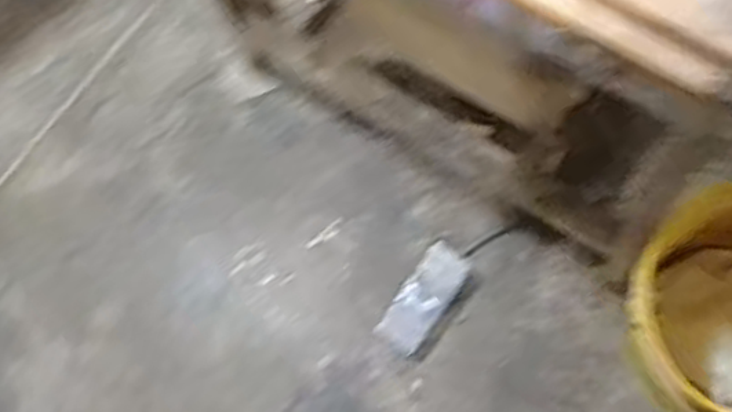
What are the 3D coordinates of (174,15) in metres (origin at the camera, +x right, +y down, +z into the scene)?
(-0.345, -0.351, 1.696)

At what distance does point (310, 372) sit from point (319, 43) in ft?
1.852

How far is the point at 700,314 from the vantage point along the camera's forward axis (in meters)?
1.406

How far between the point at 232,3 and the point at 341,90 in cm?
24.7

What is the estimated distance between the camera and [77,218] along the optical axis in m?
1.706

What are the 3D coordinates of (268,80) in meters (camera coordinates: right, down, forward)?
(-0.181, -0.241, 1.747)

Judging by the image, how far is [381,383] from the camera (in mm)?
1542

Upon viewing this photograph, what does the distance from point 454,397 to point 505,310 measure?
16.7 cm

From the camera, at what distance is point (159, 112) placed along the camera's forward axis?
171.9 cm

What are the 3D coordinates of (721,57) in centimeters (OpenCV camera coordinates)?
(30.2, -12.6, 73.6)

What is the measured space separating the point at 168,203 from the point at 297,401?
16.53 inches

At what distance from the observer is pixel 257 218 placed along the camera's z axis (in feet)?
5.333

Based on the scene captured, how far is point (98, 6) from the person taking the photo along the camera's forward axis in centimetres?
186.1

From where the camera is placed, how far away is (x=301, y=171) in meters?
1.633

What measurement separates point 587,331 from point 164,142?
82.6 cm

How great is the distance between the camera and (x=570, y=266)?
1.511 metres

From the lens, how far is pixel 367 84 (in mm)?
1598

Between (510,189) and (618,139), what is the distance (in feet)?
0.708
